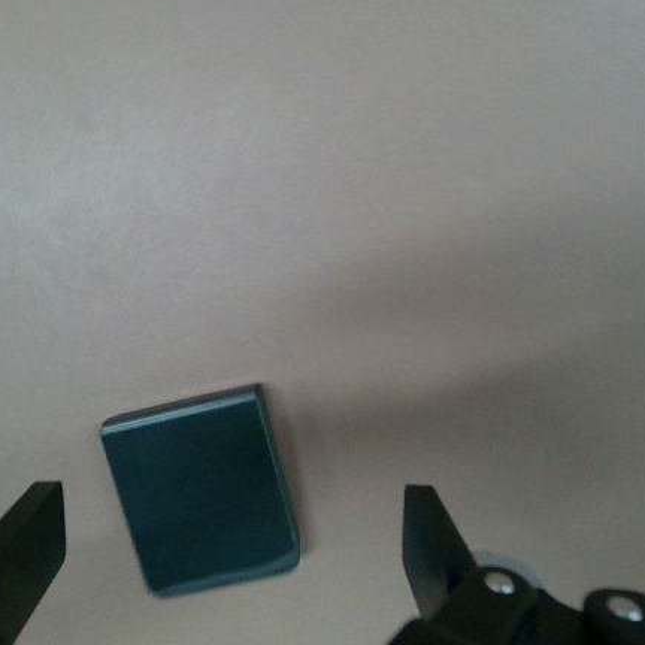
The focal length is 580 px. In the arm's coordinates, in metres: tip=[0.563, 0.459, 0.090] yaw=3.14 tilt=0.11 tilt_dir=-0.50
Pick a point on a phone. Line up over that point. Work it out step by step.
Phone: pixel (199, 488)
Going straight down, the gripper lands at: (268, 415)
Error right in the image: about -0.031 m
Error up in the image: about -0.032 m
Image right, in the arm's axes = (cos(yaw), sin(yaw)) = (cos(3.14), sin(3.14)) = (-1.000, 0.002)
Image up, in the arm's axes = (-sin(yaw), cos(yaw)) = (-0.002, -1.000)
Move = error right * image right + error up * image up = -0.031 * (-1.000, 0.002) + (-0.032) * (-0.002, -1.000) = (0.031, 0.032) m
Target = tip + move = (0.563, 0.459) + (0.031, 0.032) = (0.594, 0.491) m
Length of the move = sqrt(0.031^2 + 0.032^2) = 0.045 m
Lined up before the move (within 0.02 m)? 0.045 >= 0.02, so no
